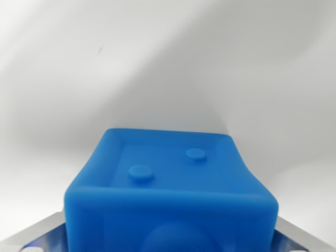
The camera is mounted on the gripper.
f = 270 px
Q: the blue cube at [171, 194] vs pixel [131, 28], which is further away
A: That's pixel [131, 28].
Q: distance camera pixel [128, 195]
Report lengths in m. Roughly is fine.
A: That's 0.07 metres.
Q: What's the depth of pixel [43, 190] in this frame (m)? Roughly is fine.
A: About 0.12 metres.
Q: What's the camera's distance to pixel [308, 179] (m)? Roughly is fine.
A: 0.12 metres from the camera.
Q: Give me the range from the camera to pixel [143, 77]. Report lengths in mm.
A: Somewhere near 106 millimetres.
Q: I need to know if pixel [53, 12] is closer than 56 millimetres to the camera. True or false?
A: False.
